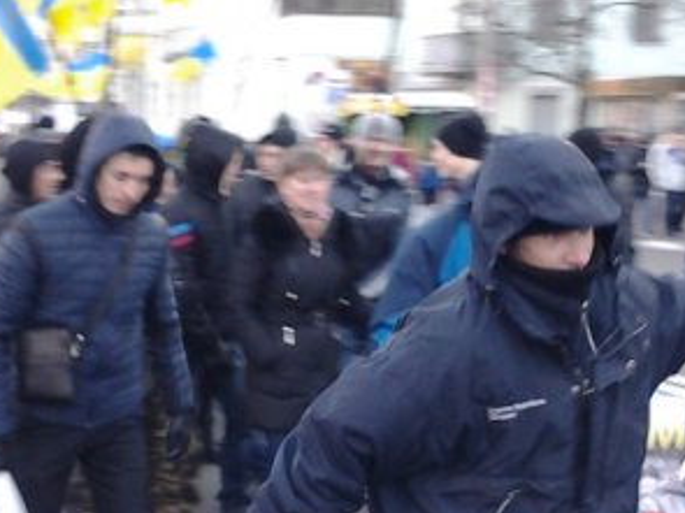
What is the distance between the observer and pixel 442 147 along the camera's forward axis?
621 cm

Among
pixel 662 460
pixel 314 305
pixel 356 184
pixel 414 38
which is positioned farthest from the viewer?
pixel 414 38

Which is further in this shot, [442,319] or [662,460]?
[662,460]

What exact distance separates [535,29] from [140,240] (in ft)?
116

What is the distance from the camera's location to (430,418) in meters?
2.76

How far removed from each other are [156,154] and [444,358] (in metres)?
2.02

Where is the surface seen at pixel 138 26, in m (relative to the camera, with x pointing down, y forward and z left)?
(-3.90, 26.70, 3.48)

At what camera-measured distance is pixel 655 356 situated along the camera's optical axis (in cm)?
305

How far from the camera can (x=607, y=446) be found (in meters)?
2.86

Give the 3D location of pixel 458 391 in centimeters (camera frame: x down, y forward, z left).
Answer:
(24, 276, -21)

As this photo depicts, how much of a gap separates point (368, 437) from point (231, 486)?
414cm

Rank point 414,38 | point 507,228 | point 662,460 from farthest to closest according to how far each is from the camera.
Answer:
point 414,38 > point 662,460 > point 507,228

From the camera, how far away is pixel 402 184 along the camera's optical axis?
864 cm

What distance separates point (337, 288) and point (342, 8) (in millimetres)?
48821

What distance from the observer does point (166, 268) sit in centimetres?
493

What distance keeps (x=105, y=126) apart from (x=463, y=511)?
2.16 meters

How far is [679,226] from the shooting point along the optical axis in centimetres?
2539

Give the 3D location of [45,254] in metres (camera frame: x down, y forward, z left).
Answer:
(0.00, 4.57, 0.87)

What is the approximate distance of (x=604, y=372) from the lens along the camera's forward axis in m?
2.85

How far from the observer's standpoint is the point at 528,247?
2.80 meters

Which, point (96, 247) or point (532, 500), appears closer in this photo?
point (532, 500)

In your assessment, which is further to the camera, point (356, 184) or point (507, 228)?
point (356, 184)

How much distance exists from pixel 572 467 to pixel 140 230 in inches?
88.2
